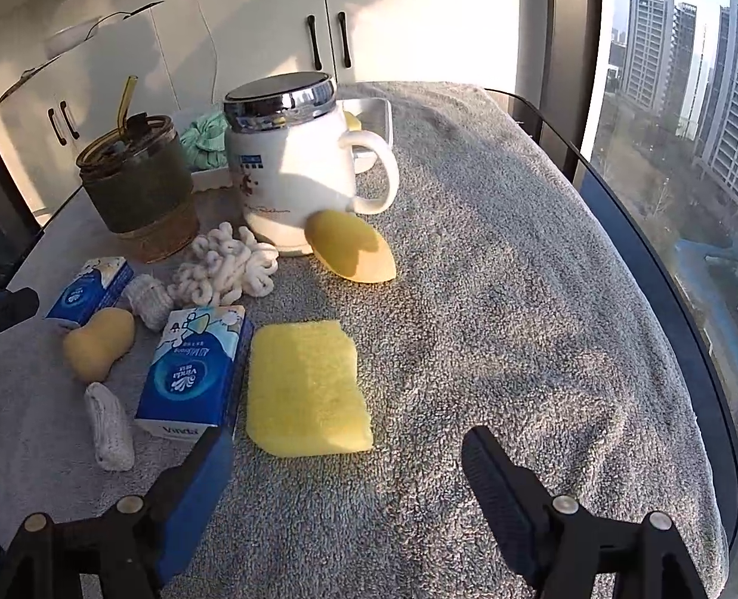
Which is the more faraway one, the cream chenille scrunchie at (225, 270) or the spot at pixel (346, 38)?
The spot at pixel (346, 38).
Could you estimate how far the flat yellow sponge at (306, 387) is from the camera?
162 mm.
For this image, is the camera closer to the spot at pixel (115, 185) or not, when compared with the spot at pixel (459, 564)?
Nope.
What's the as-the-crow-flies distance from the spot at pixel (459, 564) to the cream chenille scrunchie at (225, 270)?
205 mm.
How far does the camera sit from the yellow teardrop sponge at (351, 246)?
224 mm.
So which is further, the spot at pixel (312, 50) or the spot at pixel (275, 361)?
The spot at pixel (312, 50).
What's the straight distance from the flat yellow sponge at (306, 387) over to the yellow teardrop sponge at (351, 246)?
97 mm.
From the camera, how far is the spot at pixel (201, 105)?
717 mm.
